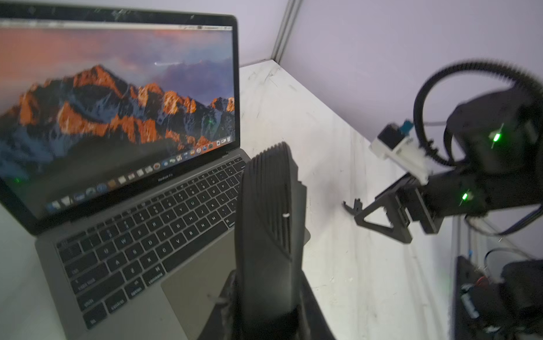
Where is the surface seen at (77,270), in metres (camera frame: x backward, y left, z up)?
(-0.220, 0.221, -0.106)

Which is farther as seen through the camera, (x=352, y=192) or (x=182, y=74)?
(x=352, y=192)

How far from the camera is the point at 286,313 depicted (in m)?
0.065

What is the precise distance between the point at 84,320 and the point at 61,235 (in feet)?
0.320

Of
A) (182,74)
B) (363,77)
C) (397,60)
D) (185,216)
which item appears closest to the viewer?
(182,74)

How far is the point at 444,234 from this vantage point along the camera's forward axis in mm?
492

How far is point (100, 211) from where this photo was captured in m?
0.259

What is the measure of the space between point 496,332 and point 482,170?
326 mm

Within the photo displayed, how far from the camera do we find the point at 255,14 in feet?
1.778

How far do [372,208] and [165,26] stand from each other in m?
0.354

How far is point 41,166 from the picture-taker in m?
0.202

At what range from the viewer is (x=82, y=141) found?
21.8 cm

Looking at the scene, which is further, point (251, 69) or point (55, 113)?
point (251, 69)

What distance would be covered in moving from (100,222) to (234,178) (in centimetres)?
19.4

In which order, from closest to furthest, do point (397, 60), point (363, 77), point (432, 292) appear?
point (432, 292) < point (397, 60) < point (363, 77)

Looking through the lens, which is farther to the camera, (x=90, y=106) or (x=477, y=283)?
(x=477, y=283)

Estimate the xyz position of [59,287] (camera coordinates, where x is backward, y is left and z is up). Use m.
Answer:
(-0.207, 0.228, -0.118)

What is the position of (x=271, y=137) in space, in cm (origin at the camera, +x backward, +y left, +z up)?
(-47.1, 0.0, 7.3)

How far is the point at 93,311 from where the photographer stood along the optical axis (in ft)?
0.678

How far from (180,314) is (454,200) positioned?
1.186 ft

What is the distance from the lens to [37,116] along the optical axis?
184 millimetres

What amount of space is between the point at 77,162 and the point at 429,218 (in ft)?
1.432

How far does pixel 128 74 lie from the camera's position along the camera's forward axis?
0.727 ft
